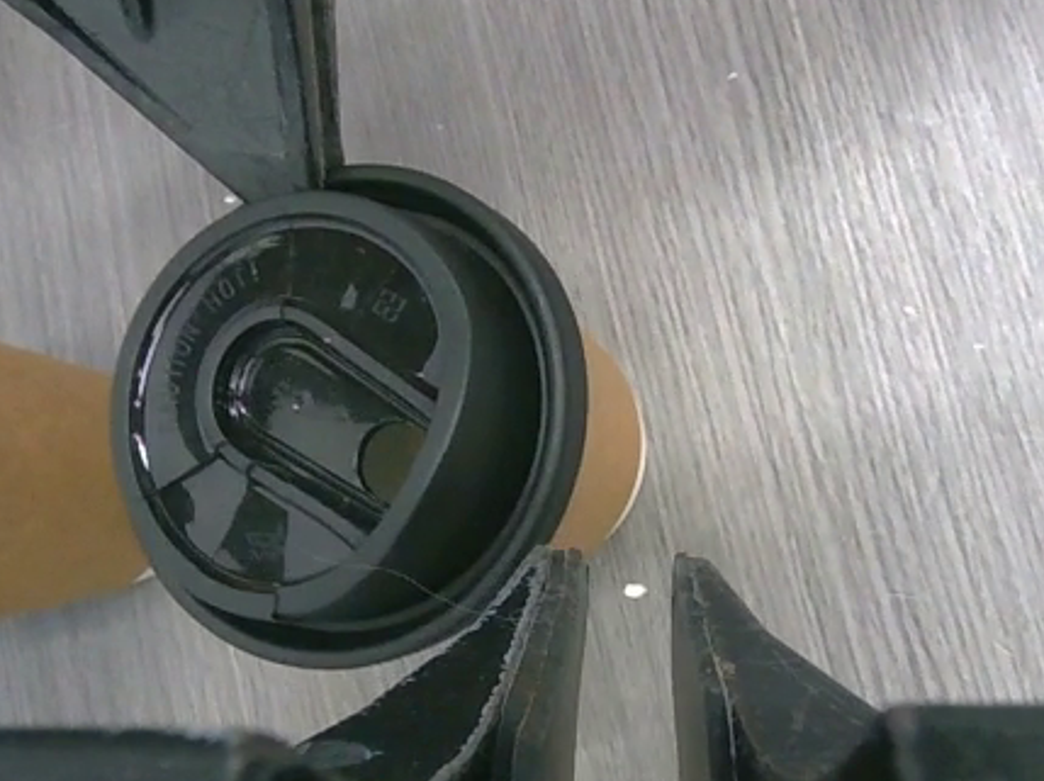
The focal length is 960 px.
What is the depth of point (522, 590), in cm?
12.7
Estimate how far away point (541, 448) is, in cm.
15.5
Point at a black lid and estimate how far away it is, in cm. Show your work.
Position in the image: (346, 429)
Edge pixels: (172, 590), (506, 256)
Size in the image = √((506 − 172)² + (590 − 256)²) = 472 px
Real size ≈ 7.9 cm
Depth = focal length × real size ÷ size in the image = 960 × 7.9 ÷ 472 = 16.1 cm
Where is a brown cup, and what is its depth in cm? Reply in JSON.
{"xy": [35, 536], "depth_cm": 22.7}
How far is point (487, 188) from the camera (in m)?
0.264
